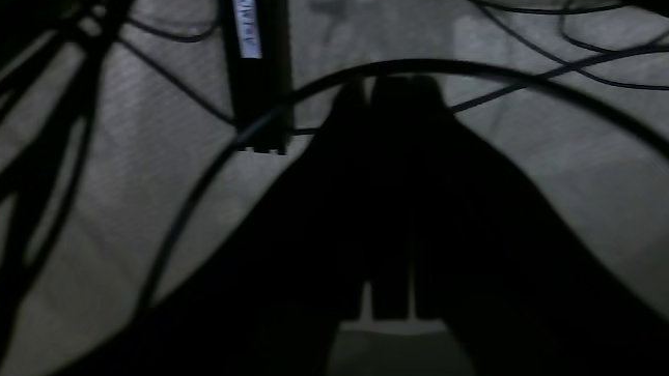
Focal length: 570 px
Input: The point at (407, 44) is how far from the point at (594, 9), in mm?
Output: 210
Input: Depth estimate for the point at (394, 26), please. (Unit: mm)
Output: 625
Input: What's the camera's distance to the point at (204, 185), in mm?
Output: 847
Input: Please report the distance between the lens and the point at (263, 123). (Unit: mm)
Output: 690
Input: From the camera, how far is the point at (135, 47), in mm?
Output: 698
Input: Looking at this photo, what's the depth of the point at (407, 44), in mm?
Output: 637
